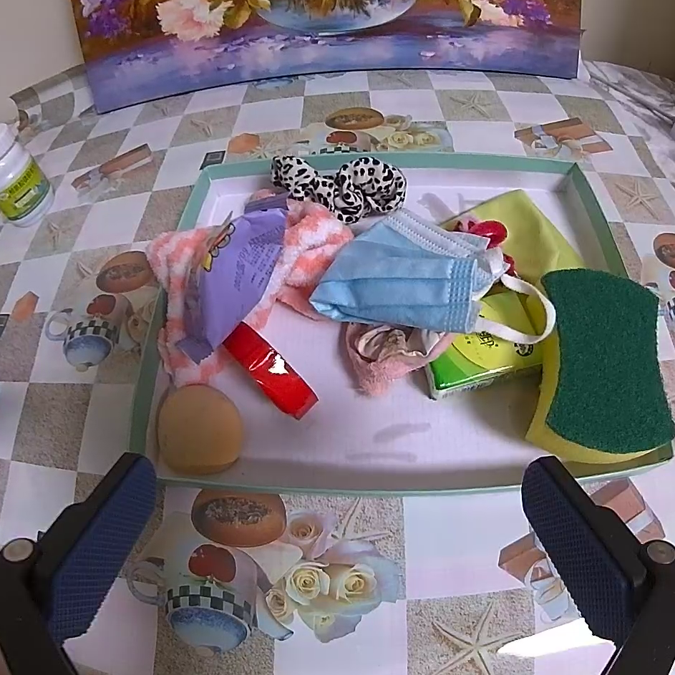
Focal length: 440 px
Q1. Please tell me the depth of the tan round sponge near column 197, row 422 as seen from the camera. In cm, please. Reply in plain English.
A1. From where the picture was taken, the tan round sponge near column 197, row 422 is about 22.4 cm away.

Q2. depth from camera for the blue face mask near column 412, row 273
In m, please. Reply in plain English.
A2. Looking through the camera, the blue face mask near column 412, row 273 is about 0.198 m away.

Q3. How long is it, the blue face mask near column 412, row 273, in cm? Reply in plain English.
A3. From one end to the other, the blue face mask near column 412, row 273 is roughly 10.2 cm.

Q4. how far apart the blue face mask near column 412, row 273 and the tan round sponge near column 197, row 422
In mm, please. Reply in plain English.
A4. The real-world distance between the blue face mask near column 412, row 273 and the tan round sponge near column 197, row 422 is approximately 135 mm.

